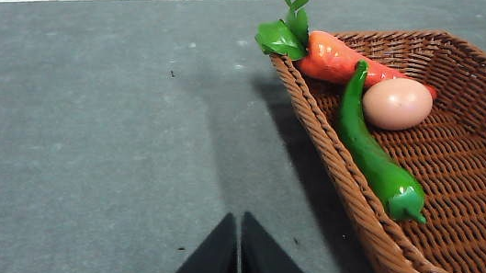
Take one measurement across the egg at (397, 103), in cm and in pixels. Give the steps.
True size ~ 4.2 cm
Endpoints: (394, 79), (401, 128)
Size in pixels = sqrt((401 - 394)**2 + (128 - 79)**2) = 49 px
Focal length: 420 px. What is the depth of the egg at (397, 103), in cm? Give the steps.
Distance from the camera = focal length * true size / size in pixels = 420 * 4.2 / 49 = 36.0 cm
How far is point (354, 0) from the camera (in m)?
0.75
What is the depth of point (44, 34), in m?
0.58
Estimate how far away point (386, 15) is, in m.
0.69
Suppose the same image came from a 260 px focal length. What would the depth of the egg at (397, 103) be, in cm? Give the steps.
Distance from the camera = focal length * true size / size in pixels = 260 * 4.2 / 49 = 22.3 cm
